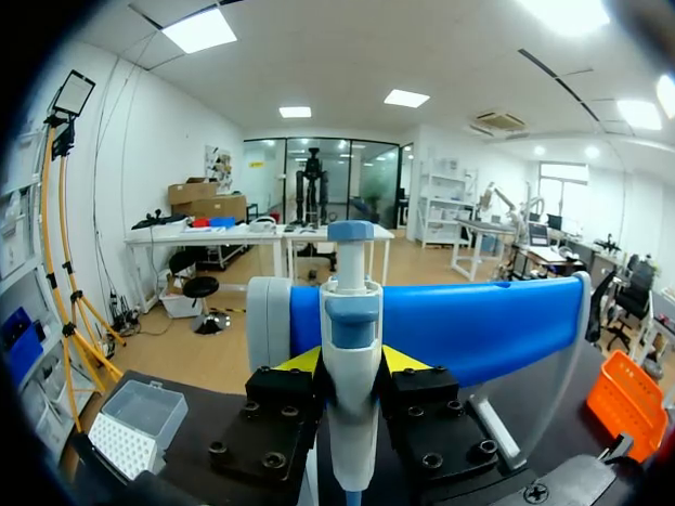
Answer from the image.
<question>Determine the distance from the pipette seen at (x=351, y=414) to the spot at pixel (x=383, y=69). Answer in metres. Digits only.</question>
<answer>3.18</answer>
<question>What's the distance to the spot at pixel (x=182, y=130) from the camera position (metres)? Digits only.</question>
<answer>2.41</answer>
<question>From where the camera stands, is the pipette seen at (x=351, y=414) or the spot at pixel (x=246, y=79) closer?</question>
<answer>pipette seen at (x=351, y=414)</answer>
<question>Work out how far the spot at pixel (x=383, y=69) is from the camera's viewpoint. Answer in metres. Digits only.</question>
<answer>2.15</answer>
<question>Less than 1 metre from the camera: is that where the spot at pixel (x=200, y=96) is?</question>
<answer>no</answer>
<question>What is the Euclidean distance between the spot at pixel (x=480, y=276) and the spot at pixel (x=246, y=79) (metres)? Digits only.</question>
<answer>4.34</answer>
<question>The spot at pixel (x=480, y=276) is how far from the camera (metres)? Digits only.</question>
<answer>2.85</answer>
